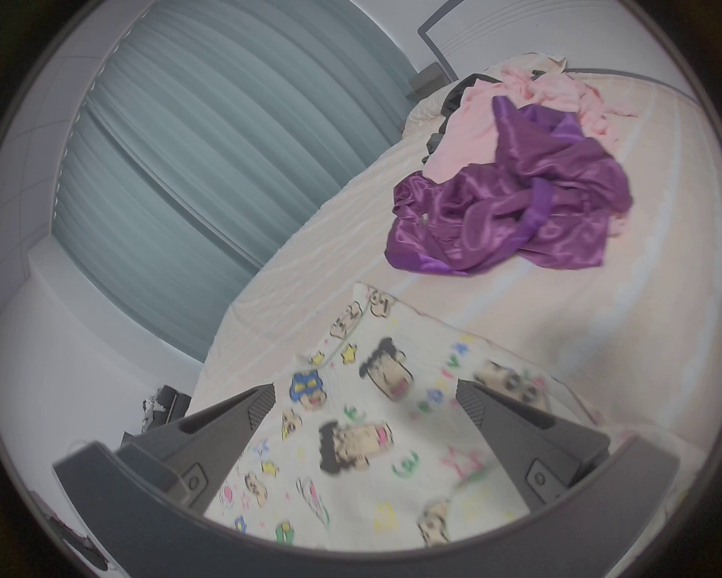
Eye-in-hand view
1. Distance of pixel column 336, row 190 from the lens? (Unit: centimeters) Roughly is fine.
118 centimeters
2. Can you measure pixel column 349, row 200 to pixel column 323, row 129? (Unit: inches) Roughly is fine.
30 inches
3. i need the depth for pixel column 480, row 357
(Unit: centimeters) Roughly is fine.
12 centimeters
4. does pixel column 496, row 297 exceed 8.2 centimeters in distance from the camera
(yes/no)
yes
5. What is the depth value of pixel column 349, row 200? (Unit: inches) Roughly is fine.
25 inches
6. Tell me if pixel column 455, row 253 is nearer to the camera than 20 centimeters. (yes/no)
yes
